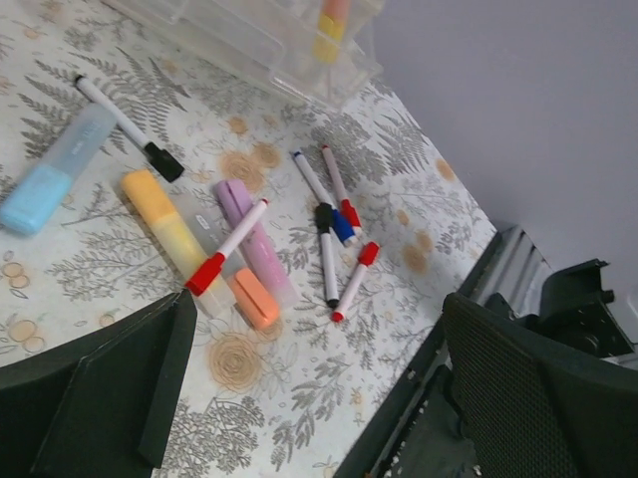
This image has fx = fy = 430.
Prompt: Should I advise someone starting from the pink highlighter at 233,194 to search to the right in the image for the red-capped marker at 368,256?
Response: Yes

Prompt: Relative to the blue pen at 25,211, does the red-capped marker at 368,256 belong to the background or the foreground of the shot?
Response: The background

Prompt: Should an alarm that triggers when the pink highlighter at 233,194 is left of the gripper in the camera view stay silent?
Response: No

Prompt: Towing the blue pen at 25,211 and the red-capped marker at 368,256 away from the lens together, is the red-capped marker at 368,256 the trailing one?
Response: No

Prompt: If the blue pen at 25,211's image x-coordinate (increasing rightward) were mistakenly reported using the red-capped marker at 368,256's, would the value be too large or too small?
Response: Too large

Prompt: Which side edge of the image, right or left, would the blue pen at 25,211 reach first if pushed sideways along the shortest route out?
Response: Left

